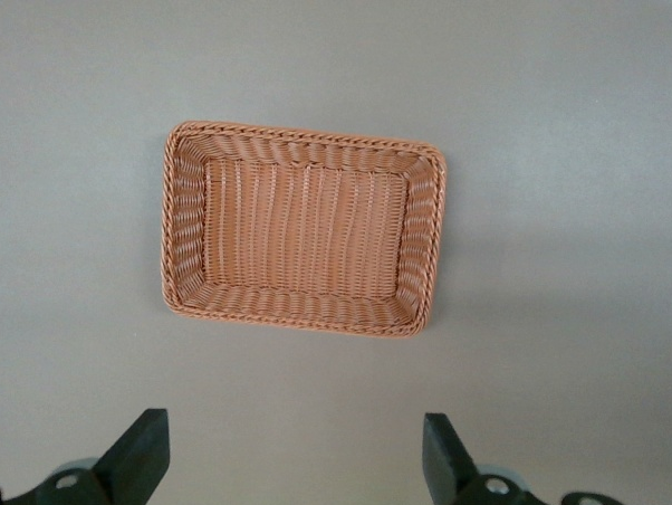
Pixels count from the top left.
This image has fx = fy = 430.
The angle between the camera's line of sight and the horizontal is 84°.
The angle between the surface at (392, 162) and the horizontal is 66°.
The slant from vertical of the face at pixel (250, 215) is 89°.
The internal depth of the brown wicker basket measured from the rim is 58 millimeters.
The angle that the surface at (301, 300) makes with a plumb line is 25°.
